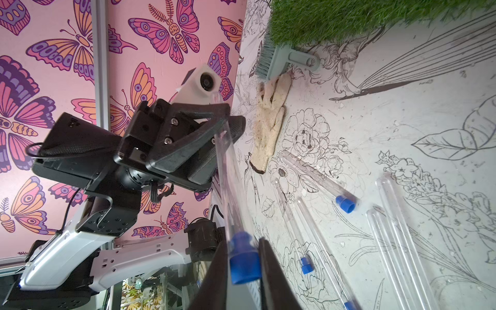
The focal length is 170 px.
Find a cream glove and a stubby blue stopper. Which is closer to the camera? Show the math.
Cream glove: pixel (272, 93), depth ≈ 36.6 cm
Stubby blue stopper: pixel (245, 260), depth ≈ 8.1 cm
Compare the depths: 8.1 < 36.6
Closer: stubby blue stopper
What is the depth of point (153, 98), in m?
0.59
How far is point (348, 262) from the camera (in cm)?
23.1
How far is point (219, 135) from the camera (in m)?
0.14
